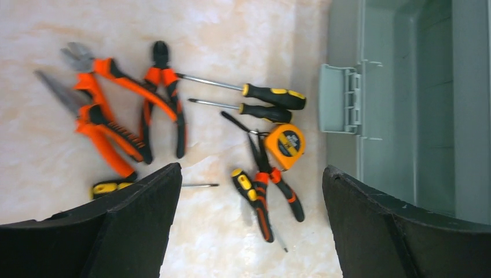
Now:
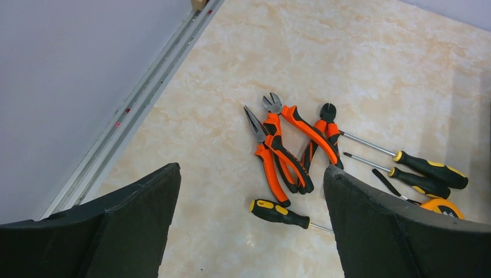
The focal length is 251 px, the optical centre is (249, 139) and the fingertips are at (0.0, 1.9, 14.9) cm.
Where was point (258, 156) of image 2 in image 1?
[82, 132]
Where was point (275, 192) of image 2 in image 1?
[117, 168]
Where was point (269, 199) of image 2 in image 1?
[111, 178]
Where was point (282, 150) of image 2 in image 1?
[107, 124]
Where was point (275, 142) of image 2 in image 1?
[94, 115]
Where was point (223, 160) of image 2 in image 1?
[37, 148]
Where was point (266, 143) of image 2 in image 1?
[84, 117]
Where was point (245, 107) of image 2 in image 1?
[41, 71]
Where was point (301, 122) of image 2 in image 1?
[125, 78]
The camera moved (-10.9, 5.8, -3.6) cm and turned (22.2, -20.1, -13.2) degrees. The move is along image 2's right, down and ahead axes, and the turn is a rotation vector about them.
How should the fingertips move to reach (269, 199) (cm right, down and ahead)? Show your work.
Match in image 1: (111, 178)
Lens distortion: small
With the camera's turn undone = (111, 178) rotated by (-22.2, 20.1, 13.2) degrees = (186, 253)
Disparity in x = 186 - 269 = -83 px
Pixels from centre = 186 - 249 = -63 px
Depth = (focal length · move right - pixels from centre · move ahead) / disparity = (251 · (-10.9) - (-63) · (-3.6)) / (-83) = (-2735.9 - 226.8) / (-83) = -2962.7 / (-83) = 35.7 cm
Right of the camera = (x - centre x) · depth / focal length = (269 - 249) · 35.7 / 251 = 2.8 cm
Down from the camera = (y - centre y) · depth / focal length = (199 - 139) · 35.7 / 251 = 8.5 cm
Offset = (right, down, depth) - fingertips = (2.8, 8.5, 35.7) - (0.0, 1.9, 14.9) = (2.8, 6.6, 20.8) cm
Between the fingers? no
